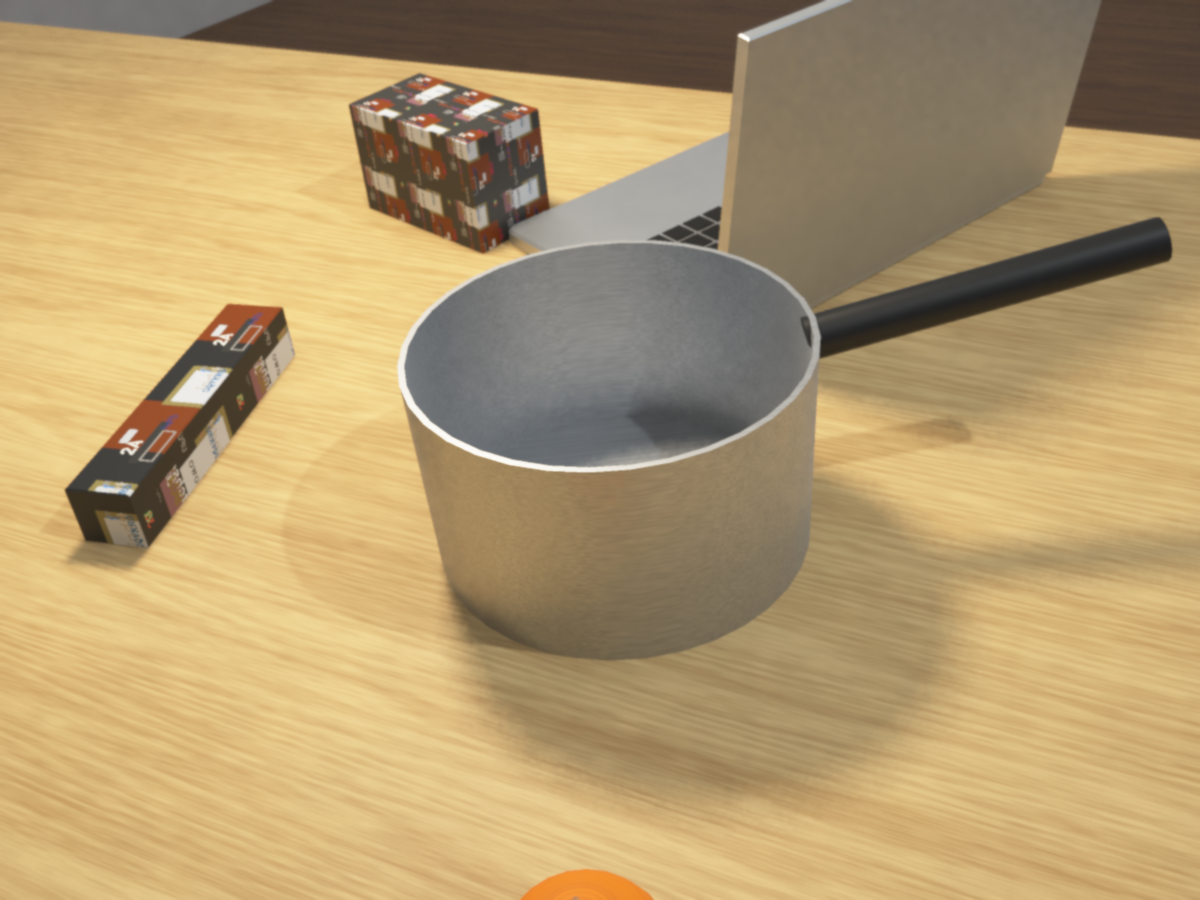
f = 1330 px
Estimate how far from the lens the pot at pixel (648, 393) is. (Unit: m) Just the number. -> 0.760
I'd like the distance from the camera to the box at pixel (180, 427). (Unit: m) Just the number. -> 0.740
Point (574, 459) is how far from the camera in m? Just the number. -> 0.742
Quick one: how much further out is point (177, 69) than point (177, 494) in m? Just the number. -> 0.565
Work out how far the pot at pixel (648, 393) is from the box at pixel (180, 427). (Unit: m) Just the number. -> 0.263
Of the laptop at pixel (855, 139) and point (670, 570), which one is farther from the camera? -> laptop at pixel (855, 139)
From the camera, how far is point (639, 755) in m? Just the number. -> 0.576
